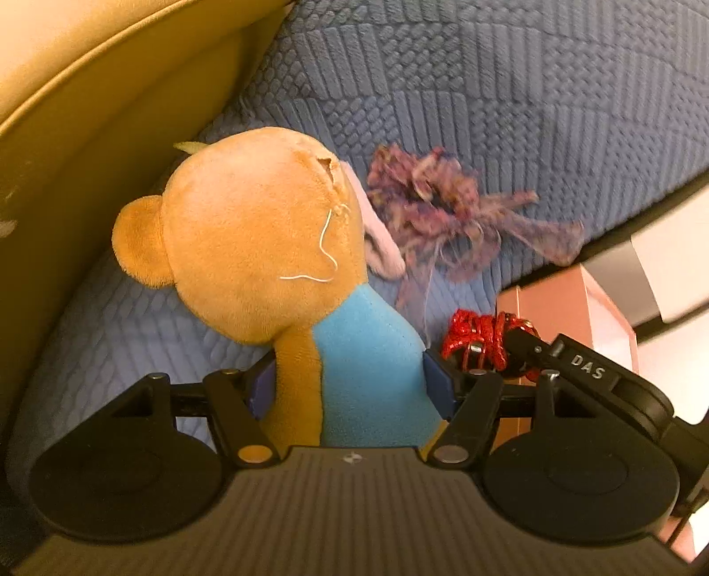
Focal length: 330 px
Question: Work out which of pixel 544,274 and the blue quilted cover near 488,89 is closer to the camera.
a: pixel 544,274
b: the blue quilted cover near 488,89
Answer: b

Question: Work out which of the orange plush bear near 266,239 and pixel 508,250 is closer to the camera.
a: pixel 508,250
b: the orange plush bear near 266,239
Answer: b

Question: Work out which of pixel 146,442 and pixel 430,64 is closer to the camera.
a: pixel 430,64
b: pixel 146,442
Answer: b

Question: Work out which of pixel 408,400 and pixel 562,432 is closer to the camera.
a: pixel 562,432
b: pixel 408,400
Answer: a

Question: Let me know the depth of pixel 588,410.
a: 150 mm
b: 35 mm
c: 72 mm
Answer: c

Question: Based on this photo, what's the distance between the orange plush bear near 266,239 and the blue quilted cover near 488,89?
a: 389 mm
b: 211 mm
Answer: b

